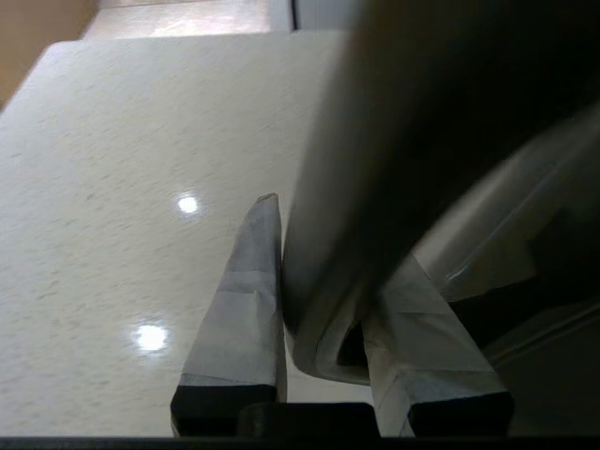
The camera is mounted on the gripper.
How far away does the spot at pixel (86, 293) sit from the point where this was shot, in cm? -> about 28.3 cm
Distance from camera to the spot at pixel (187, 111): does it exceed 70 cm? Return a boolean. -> false
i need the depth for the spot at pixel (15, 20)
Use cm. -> about 182.0 cm
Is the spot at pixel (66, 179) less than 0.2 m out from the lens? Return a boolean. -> false
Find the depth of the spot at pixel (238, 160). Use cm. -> about 35.1 cm
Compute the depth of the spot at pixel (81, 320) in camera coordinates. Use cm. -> about 27.0 cm
